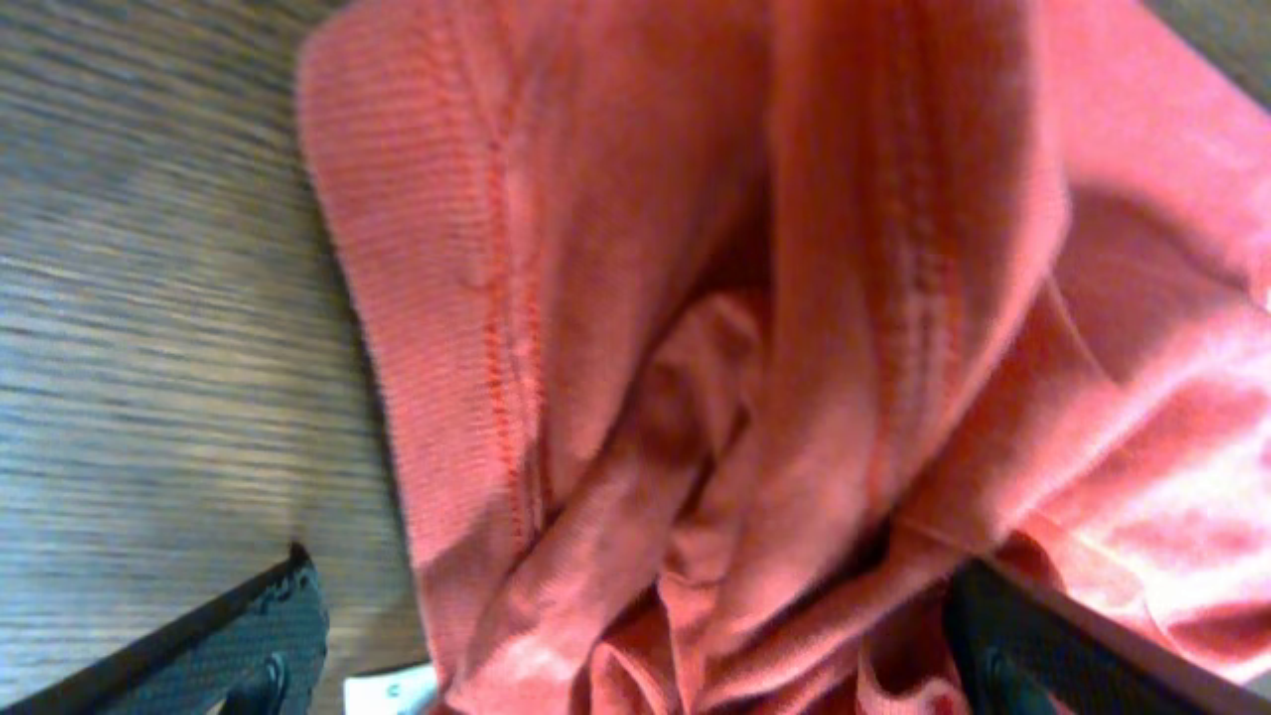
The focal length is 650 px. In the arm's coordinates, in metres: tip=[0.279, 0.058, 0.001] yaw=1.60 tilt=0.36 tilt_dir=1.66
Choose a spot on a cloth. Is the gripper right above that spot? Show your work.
Cloth: pixel (805, 261)
Going straight down, the gripper lands at: (621, 564)
Error right in the image ≈ 0.017 m
Error up in the image ≈ 0.051 m
Image right, in the arm's axes = (cos(yaw), sin(yaw)) = (cos(1.60), sin(1.60)) = (-0.029, 1.000)
Image up, in the arm's axes = (-sin(yaw), cos(yaw)) = (-1.000, -0.029)
Move = error right × image right + error up × image up = 0.017 × (-0.029, 1.000) + 0.051 × (-1.000, -0.029) = (-0.051, 0.016) m
New position = tip + move = (0.279, 0.058) + (-0.051, 0.016) = (0.228, 0.074) m
Distance to move = √((-0.051)² + 0.016²) = 0.053 m
Lined up (within 0.02 m)? 0.053 ≥ 0.02, so no
